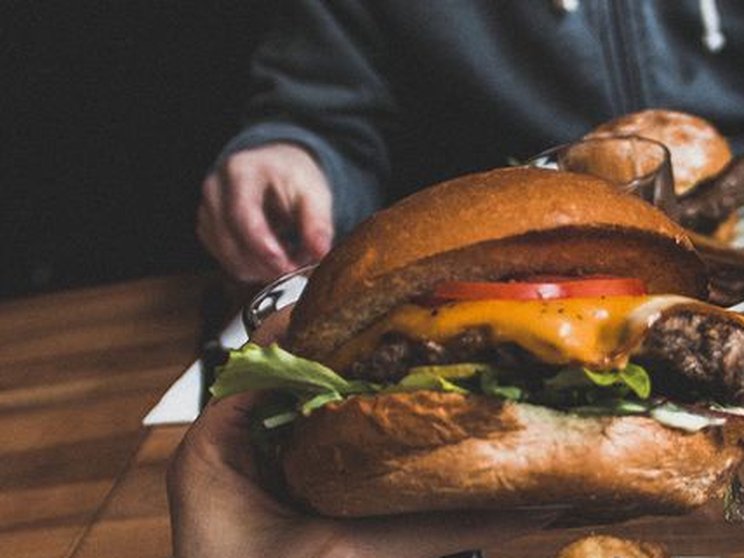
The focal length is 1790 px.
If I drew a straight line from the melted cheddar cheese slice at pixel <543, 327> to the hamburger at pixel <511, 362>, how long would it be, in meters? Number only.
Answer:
0.014
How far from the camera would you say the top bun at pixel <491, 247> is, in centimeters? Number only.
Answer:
41.8
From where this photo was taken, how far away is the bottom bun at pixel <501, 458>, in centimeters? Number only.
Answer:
40.1
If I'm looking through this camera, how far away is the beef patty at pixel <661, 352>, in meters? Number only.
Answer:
0.410
